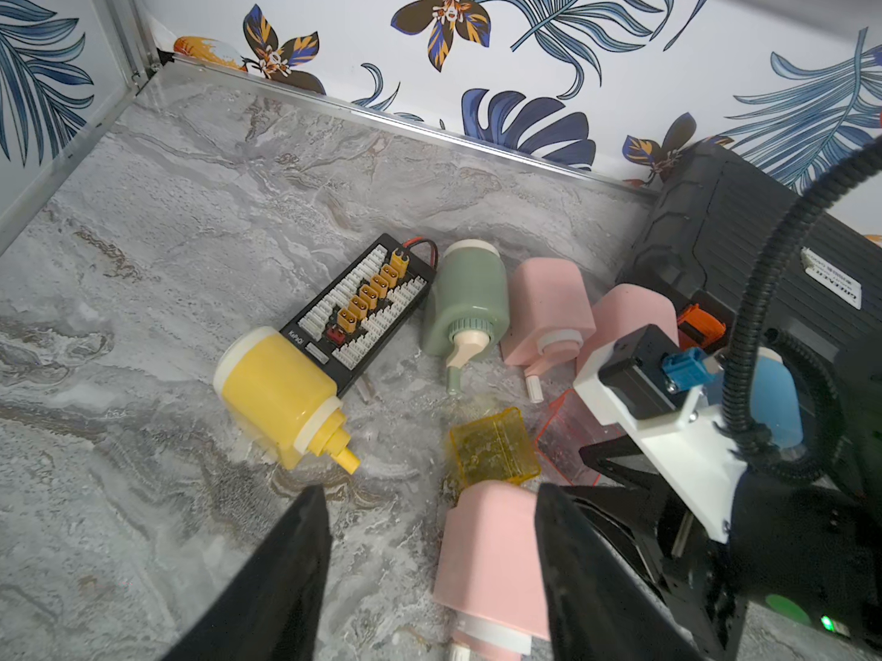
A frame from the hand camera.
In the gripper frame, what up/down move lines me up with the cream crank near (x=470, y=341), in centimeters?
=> down by 8.5
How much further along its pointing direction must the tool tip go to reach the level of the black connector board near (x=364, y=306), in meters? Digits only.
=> 0.229
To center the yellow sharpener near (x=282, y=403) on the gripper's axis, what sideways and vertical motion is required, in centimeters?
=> left by 8.6 / down by 7.5
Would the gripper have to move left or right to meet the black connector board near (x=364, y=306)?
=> left
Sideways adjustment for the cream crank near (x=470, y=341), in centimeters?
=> right by 2.7
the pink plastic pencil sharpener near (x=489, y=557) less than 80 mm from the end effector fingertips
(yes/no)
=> No.
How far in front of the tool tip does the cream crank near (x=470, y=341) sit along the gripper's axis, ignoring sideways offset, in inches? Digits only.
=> 7.3
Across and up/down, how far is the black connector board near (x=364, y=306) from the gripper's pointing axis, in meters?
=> left by 0.058 / down by 0.083
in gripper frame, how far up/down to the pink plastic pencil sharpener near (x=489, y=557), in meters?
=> down by 0.136
